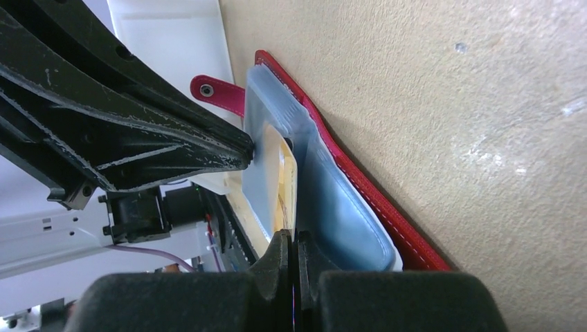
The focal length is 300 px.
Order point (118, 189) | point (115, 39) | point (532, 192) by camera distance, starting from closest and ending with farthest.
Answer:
point (532, 192) < point (115, 39) < point (118, 189)

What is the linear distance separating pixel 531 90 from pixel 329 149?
77 mm

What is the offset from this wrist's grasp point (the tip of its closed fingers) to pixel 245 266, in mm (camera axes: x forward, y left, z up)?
(216, 62, -82)

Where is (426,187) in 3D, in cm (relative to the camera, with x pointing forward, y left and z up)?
(9.3, -4.0, -0.6)

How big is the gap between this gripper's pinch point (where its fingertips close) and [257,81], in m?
0.09

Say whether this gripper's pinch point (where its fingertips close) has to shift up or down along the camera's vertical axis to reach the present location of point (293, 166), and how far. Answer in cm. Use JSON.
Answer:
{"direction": "up", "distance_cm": 3.7}

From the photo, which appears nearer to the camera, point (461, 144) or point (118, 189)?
point (461, 144)

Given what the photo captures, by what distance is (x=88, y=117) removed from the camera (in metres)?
0.15

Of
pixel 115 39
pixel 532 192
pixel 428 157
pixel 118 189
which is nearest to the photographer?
pixel 532 192

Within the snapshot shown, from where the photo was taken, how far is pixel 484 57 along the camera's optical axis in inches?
2.74

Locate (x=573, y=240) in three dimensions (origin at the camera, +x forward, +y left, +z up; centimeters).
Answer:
(6.1, -5.6, -1.5)

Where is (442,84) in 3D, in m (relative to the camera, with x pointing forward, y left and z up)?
(0.081, -0.039, 0.023)

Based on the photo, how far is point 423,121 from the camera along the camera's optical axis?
8.9cm

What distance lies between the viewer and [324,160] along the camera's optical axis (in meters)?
0.13

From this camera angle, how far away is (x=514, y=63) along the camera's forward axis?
6.4 cm

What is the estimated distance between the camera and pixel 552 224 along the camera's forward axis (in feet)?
0.21

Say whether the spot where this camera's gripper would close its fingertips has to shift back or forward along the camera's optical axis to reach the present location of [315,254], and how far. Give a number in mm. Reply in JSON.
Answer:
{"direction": "back", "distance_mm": 46}

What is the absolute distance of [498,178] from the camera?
72 millimetres

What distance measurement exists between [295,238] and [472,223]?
0.07 meters

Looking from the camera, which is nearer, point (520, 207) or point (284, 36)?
point (520, 207)

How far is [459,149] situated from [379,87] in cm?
3.5

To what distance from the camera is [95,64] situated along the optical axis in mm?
138

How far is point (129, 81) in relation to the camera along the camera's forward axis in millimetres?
145

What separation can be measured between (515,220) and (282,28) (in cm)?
13.8

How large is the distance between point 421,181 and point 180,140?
0.390 ft

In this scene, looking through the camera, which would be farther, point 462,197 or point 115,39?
point 115,39
